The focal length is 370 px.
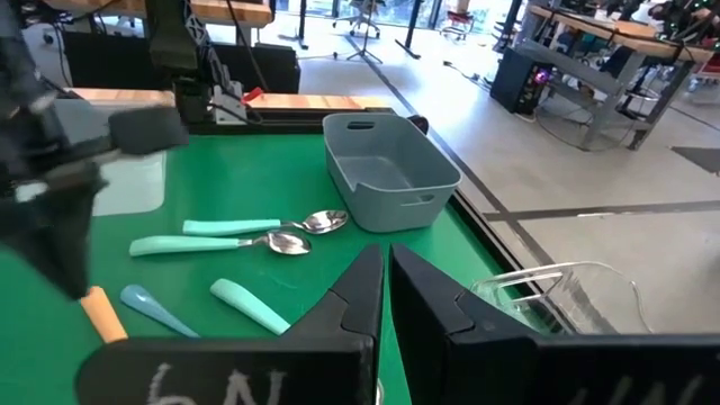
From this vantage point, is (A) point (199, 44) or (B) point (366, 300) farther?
(A) point (199, 44)

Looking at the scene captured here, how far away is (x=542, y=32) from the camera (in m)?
3.355

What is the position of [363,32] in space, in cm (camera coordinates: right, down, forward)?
(6.9, -201.6, 439.6)

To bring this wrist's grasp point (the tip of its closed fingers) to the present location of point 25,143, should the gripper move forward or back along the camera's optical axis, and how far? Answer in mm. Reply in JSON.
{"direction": "forward", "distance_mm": 88}

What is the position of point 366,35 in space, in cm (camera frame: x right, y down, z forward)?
(9.1, -187.6, 417.7)

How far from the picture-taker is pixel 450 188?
44.7 cm

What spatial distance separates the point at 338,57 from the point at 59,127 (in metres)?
3.791

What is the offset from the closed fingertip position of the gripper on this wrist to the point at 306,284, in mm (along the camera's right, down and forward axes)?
(-66, 73, 284)

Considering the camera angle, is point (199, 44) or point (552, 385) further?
point (199, 44)

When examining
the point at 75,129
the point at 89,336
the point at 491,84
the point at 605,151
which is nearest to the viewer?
the point at 89,336

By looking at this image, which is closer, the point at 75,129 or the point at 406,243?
the point at 406,243

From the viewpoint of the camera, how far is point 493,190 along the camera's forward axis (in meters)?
2.200

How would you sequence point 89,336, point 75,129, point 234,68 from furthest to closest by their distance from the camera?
point 234,68
point 75,129
point 89,336

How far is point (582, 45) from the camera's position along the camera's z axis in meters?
3.225

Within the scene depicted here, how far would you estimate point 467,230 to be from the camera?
1.674 feet

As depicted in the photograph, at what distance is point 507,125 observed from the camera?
305.2 centimetres

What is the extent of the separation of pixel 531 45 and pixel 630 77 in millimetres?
1003

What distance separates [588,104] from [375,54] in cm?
220.3

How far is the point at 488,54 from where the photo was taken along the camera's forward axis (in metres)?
4.473

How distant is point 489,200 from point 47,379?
2.082 metres

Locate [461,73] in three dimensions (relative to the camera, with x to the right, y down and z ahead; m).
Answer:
(1.140, -1.380, 4.009)

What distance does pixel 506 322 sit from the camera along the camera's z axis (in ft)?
0.206

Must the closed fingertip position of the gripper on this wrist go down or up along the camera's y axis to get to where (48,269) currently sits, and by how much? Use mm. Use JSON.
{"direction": "down", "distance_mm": 25}

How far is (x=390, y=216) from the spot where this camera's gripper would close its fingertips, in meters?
0.343

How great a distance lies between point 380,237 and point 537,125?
10.373ft

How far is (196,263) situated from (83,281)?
15.8 centimetres

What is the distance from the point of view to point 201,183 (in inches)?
19.78
